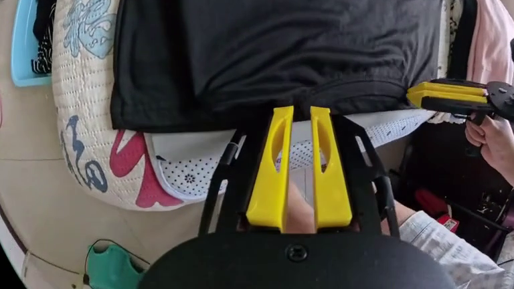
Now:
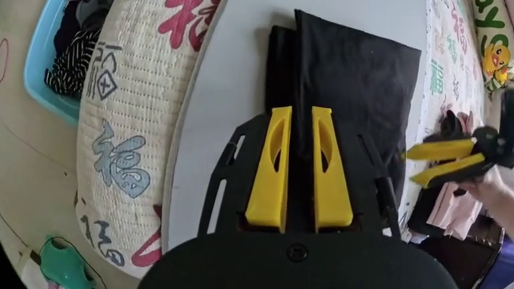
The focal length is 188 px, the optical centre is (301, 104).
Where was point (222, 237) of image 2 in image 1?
on the gripper
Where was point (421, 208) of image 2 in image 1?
[455, 75]
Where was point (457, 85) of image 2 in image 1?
out of view
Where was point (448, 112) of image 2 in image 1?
out of view
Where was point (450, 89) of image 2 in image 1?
out of view
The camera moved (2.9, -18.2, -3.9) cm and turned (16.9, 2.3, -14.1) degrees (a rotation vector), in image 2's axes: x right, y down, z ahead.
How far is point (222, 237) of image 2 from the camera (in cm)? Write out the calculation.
Same point in image 1: it moves with the camera, so can't triangulate
Estimated depth ≈ 4.9 cm
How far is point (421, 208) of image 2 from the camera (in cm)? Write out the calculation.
Same point in image 1: (455, 75)
Lens distortion: too large to triangulate
Estimated depth ≈ 47.8 cm
